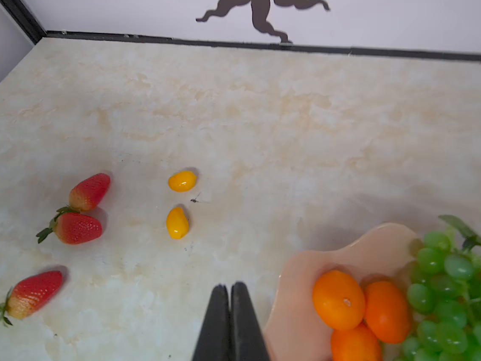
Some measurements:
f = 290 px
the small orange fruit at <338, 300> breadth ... 4.3 centimeters
